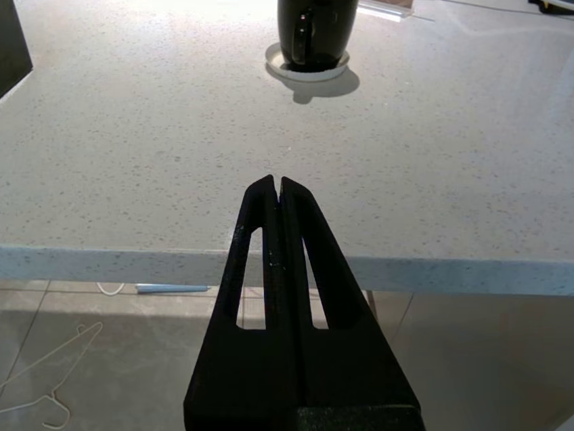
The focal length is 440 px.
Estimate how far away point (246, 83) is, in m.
0.519
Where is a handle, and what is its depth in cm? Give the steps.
Position in the image: (303, 24)
Edges: (298, 63), (305, 12)
Span in pixels = √((305 - 298)² + (63 - 12)²) = 51 px
Real span ≈ 5.6 cm
Depth = focal length × real span / span in pixels = 440 × 5.6 / 51 = 48.3 cm
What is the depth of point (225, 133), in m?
0.439
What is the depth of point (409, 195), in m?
0.370
